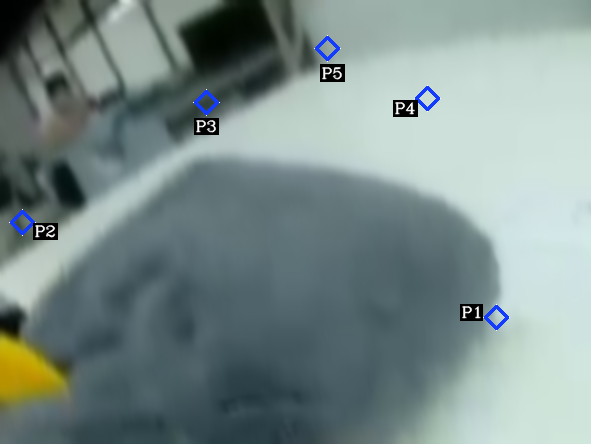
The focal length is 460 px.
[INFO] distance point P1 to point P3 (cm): 248
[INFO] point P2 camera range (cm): 397
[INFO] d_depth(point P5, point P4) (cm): 272
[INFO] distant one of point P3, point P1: point P3
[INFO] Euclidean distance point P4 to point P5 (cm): 295
